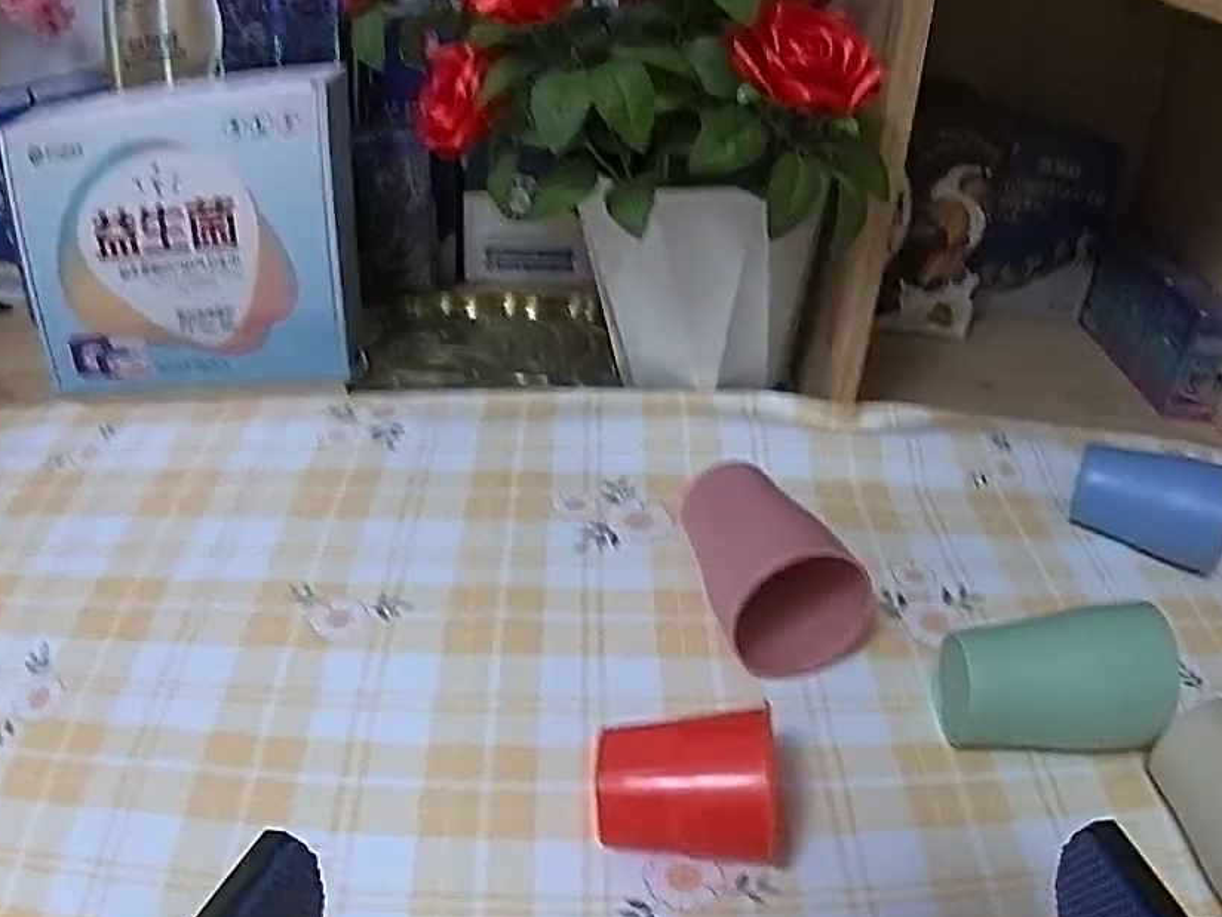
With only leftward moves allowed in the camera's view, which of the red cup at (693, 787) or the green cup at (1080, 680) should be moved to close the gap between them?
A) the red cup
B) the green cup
B

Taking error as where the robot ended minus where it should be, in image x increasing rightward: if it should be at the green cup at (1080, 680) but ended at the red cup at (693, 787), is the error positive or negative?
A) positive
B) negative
B

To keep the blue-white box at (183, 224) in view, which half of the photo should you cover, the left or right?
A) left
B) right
B

